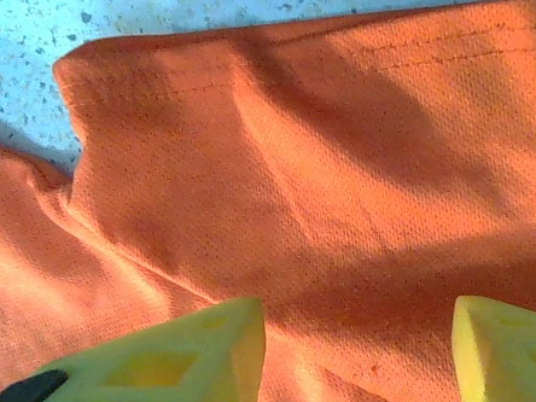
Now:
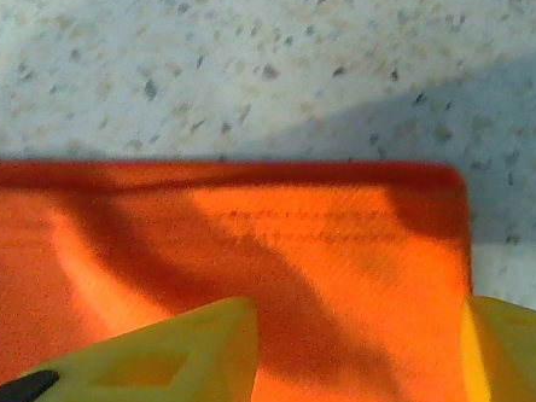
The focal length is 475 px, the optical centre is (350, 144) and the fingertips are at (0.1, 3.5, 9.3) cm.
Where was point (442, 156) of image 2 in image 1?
out of view
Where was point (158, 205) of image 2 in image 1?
[303, 50]
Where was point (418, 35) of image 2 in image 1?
out of view
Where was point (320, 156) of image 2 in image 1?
[430, 1]
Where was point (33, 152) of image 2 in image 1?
[210, 22]
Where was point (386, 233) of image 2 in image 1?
[485, 50]
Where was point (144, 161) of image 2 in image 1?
[293, 20]
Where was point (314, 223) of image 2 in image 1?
[426, 49]
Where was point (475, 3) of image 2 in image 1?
out of view
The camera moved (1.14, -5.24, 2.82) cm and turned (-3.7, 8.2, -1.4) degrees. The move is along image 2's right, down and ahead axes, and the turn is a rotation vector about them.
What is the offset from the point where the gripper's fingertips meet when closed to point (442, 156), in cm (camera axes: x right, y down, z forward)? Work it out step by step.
Same point in image 1: out of view, so can't triangulate
Depth ≈ 10.6 cm
Right of the camera = (x − centre x) × depth / focal length = (442 − 350) × 10.6 / 475 = 2.1 cm
Down from the camera = (y − centre y) × depth / focal length = (156 − 144) × 10.6 / 475 = 0.3 cm
Offset = (right, down, depth) − fingertips = (2.1, 0.3, 10.6) − (0.1, 3.5, 9.3) = (2.0, -3.2, 1.3) cm
If I closed now, would that point be between the fingertips? no
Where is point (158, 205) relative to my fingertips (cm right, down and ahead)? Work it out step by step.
Same point in image 1: (303, 50)
Lens distortion: small
Corrected for the turn = (303, 50) rotated by (3.7, -8.2, 1.4) degrees = (234, 13)
Disparity in y = 13 − 205 = -192 px
Pixels from centre = 13 − 144 = -131 px
Depth = (focal length × move down − pixels from centre × move ahead) / disparity = (475 × (-5.24) − (-131) × 2.82) / (-192) = (-2489 − (-369.42)) / (-192) = -2119.58 / (-192) = 11.0 cm
Right of the camera = (x − centre x) × depth / focal length = (158 − 350) × 11.0 / 475 = -4.4 cm
Down from the camera = (y − centre y) × depth / focal length = (205 − 144) × 11.0 / 475 = 1.4 cm
Offset = (right, down, depth) − fingertips = (-4.4, 1.4, 11.0) − (0.1, 3.5, 9.3) = (-4.5, -2.1, 1.7) cm
If I closed now, would that point be between the fingertips? no
